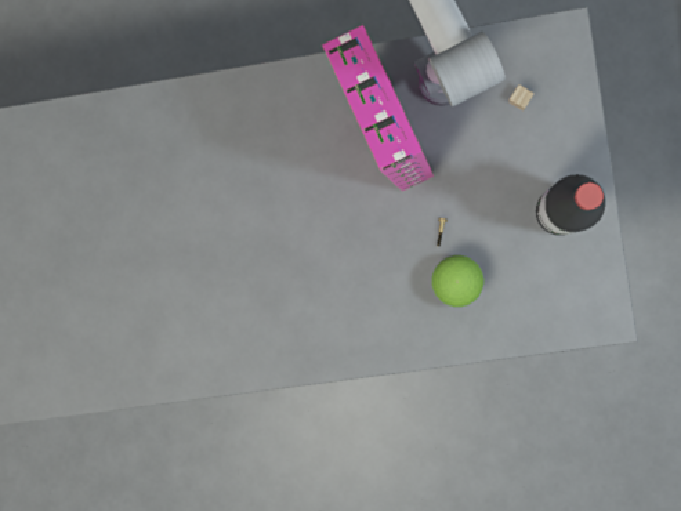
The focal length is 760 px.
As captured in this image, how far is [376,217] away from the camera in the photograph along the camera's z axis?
3.978 ft

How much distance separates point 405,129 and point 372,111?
0.05m

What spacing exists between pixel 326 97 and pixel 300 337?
39.0cm

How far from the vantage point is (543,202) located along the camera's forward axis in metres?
1.04

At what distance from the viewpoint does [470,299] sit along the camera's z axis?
1127mm

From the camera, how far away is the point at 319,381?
4.028 feet

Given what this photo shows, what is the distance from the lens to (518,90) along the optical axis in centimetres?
114.8

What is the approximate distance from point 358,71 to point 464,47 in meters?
0.22

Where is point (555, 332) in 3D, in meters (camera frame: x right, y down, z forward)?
(0.336, 0.120, 1.163)

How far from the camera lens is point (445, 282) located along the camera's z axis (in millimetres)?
1122

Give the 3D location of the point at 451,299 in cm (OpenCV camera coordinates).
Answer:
(16.6, 6.5, 112.7)

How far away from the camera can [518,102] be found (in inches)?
45.18

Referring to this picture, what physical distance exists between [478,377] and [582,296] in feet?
2.61

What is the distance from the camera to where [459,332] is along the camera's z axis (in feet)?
3.90
